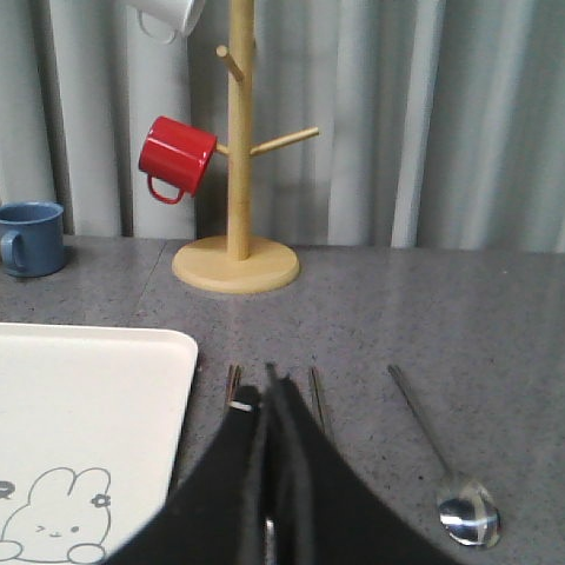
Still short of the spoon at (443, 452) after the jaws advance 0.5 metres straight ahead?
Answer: no
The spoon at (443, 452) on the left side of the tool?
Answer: no
